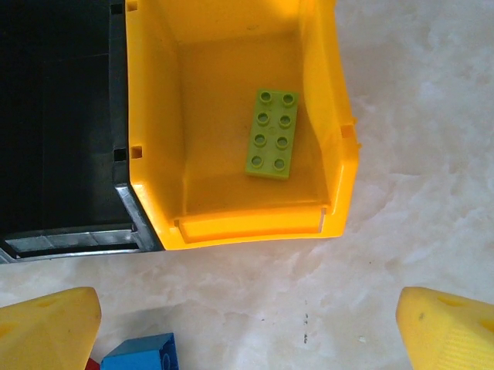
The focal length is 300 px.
Input: If a sheet slid horizontally across the camera's lens and covered the blue lego at pixel (x=153, y=352) before the lime green lego at pixel (x=275, y=111), which side did it come in from, right or left?
Output: left
Input: Split the photo with one vertical cut so the blue lego at pixel (x=153, y=352) and the lime green lego at pixel (x=275, y=111) land in different parts: is the lime green lego at pixel (x=275, y=111) in the right or left part?
Output: right
Input: If paint floods the photo upward from the bottom, does the lime green lego at pixel (x=275, y=111) stay clear of it longer than the blue lego at pixel (x=153, y=352)?
Output: yes
